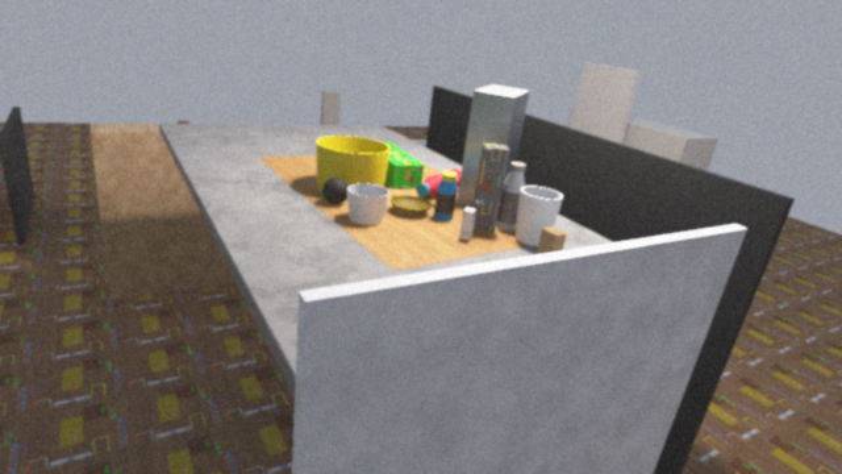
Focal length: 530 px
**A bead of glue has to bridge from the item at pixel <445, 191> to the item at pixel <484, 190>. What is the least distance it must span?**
3.6 cm

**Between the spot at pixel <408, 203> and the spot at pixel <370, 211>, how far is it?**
15.8 cm

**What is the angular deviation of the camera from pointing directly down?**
68°

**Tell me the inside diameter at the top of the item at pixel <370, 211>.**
8.0 cm

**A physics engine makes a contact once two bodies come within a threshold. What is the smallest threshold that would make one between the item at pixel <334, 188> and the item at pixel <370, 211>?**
3.2 cm

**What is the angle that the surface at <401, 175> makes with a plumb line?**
1°

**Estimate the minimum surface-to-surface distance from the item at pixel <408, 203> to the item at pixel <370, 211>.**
2.9 cm

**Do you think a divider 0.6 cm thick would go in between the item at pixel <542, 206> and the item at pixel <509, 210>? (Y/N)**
Y

